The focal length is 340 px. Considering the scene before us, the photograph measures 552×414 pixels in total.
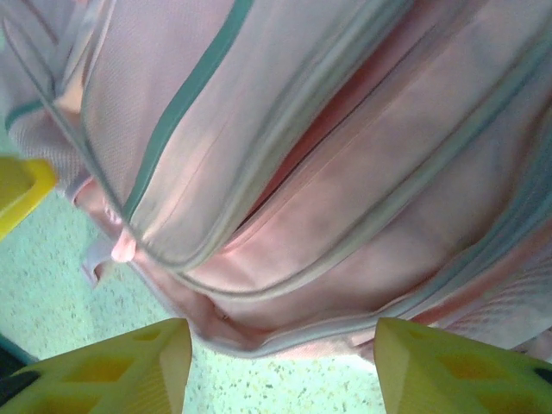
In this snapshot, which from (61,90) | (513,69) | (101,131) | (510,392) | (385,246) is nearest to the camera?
(510,392)

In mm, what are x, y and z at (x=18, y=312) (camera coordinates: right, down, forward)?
(-292, 116, 377)

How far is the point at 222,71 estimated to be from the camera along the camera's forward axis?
0.132 meters

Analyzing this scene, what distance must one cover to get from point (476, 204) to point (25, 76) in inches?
13.14

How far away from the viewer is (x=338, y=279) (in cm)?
15.1

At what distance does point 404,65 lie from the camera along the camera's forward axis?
0.120 meters

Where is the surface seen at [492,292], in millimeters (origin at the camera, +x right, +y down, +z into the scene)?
(82, 31, 127)

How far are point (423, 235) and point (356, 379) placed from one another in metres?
0.128

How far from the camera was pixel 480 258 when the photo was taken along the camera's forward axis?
0.401ft

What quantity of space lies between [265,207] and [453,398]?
4.29 inches

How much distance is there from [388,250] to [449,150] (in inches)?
1.78

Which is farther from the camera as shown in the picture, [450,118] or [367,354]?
[367,354]

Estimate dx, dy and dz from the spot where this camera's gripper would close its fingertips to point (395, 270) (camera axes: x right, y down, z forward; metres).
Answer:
(0.047, -0.010, 0.046)

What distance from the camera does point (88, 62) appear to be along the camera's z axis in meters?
0.195

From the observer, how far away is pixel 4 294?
1.278 ft

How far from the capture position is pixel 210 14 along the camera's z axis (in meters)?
0.143

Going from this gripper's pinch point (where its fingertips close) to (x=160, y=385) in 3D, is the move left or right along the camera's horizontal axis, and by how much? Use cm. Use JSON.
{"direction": "left", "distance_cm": 2.7}

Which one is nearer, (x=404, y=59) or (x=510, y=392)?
(x=510, y=392)

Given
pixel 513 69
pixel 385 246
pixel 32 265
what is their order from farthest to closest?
pixel 32 265 > pixel 385 246 > pixel 513 69

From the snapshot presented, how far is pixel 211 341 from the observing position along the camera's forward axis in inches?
7.21

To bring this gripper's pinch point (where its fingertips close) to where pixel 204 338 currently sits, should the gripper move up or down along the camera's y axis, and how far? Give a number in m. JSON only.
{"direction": "down", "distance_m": 0.036}

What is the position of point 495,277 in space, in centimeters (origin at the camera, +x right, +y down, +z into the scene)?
(8.2, 2.5, 12.6)

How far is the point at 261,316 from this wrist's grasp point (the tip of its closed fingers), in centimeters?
8.9

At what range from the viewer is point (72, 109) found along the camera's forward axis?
225mm

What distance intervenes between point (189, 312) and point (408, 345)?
0.496ft

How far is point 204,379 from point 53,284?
0.661 ft
